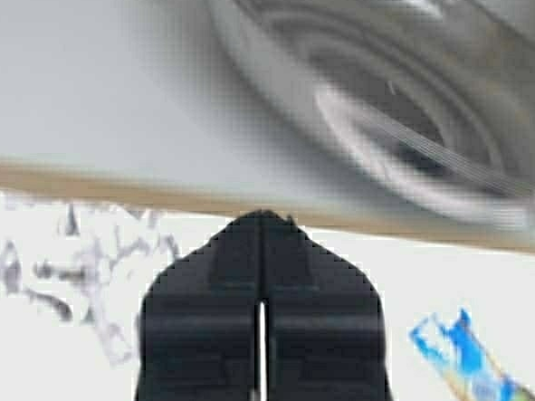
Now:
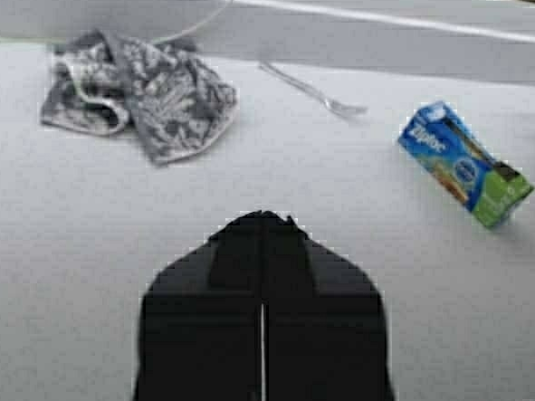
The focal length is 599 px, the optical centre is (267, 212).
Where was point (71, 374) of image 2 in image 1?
out of view
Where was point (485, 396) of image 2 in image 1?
out of view
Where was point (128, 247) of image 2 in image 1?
out of view
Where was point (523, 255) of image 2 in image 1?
out of view
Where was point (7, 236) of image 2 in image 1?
out of view
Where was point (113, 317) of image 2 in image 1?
out of view
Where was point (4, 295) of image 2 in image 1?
out of view
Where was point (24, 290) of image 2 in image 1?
out of view
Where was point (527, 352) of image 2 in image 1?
out of view
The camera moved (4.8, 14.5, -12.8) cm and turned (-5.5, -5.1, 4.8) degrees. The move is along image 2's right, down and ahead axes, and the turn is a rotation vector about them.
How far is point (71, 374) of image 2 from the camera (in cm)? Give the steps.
Match in image 1: out of view, so can't triangulate
Depth ≈ 50.0 cm
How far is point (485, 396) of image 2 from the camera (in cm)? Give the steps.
Match in image 1: out of view, so can't triangulate
Depth ≈ 61.8 cm
